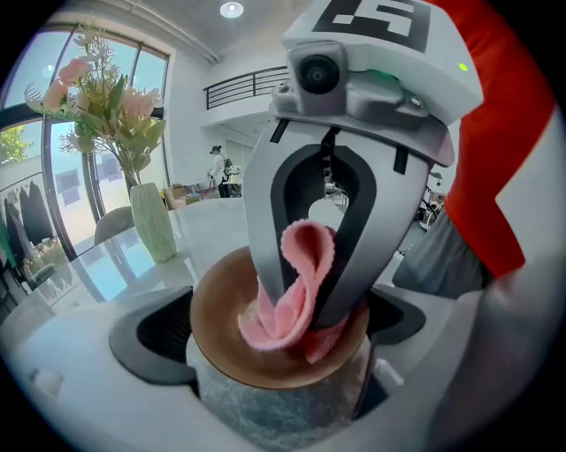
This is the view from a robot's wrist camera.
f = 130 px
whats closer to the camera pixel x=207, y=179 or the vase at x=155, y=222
vase at x=155, y=222
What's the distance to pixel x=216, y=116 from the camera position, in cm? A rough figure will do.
310
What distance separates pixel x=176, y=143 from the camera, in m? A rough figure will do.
2.53
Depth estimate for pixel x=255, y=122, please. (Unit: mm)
4003
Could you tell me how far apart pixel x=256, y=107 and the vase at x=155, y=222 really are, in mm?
4100
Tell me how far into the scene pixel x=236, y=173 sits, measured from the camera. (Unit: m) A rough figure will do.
1.58
